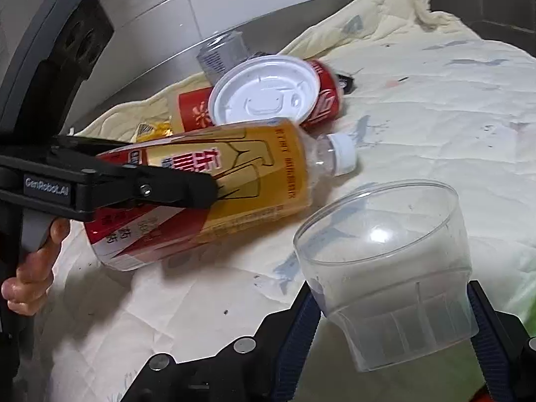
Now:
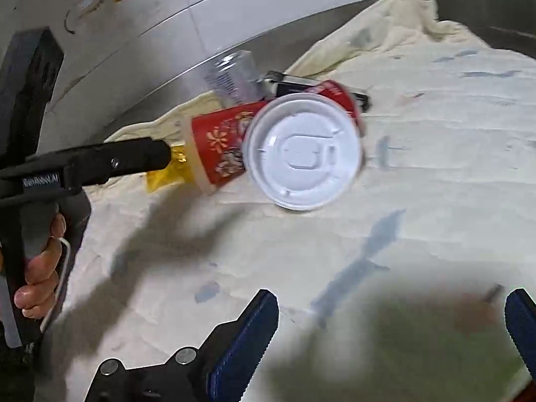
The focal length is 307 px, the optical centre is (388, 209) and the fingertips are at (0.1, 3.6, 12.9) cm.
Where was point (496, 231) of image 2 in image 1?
[466, 206]
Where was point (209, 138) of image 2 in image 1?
[194, 113]
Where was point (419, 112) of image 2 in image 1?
[402, 94]
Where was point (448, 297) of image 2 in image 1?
[410, 268]
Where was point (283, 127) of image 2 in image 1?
[252, 86]
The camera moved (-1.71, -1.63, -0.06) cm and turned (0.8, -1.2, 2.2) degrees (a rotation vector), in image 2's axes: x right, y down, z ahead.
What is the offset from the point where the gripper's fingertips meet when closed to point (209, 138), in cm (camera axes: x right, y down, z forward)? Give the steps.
Same point in image 1: (194, 113)
Lens distortion: too large to triangulate
Depth ≈ 25.9 cm
Right of the camera ≈ -17.7 cm
Down from the camera ≈ -7.1 cm
Offset = (right, down, depth) - fingertips = (-17.7, -7.1, 25.9) - (0.1, 3.6, 12.9) = (-17.8, -10.7, 13.0) cm
Between the fingers? no
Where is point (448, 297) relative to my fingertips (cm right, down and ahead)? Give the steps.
Same point in image 1: (410, 268)
Lens distortion: too large to triangulate
Depth ≈ 17.0 cm
Right of the camera ≈ 3.5 cm
Down from the camera ≈ 5.1 cm
Offset = (right, down, depth) - fingertips = (3.5, 5.1, 17.0) - (0.1, 3.6, 12.9) = (3.4, 1.5, 4.1) cm
Between the fingers? no
